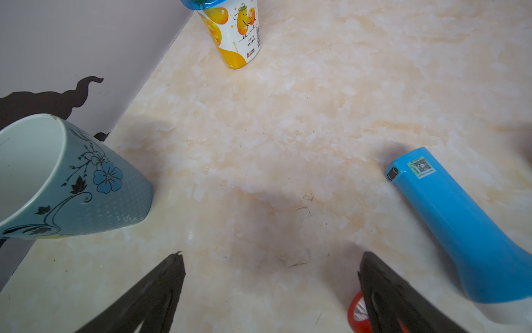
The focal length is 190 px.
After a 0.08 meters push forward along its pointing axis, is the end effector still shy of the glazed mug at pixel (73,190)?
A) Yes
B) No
B) No
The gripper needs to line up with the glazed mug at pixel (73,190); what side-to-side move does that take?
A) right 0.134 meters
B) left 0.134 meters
B) left 0.134 meters
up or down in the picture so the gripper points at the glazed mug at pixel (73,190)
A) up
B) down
A) up
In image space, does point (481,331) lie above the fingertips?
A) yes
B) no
B) no
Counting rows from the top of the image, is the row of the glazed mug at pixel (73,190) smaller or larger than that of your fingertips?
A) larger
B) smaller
B) smaller
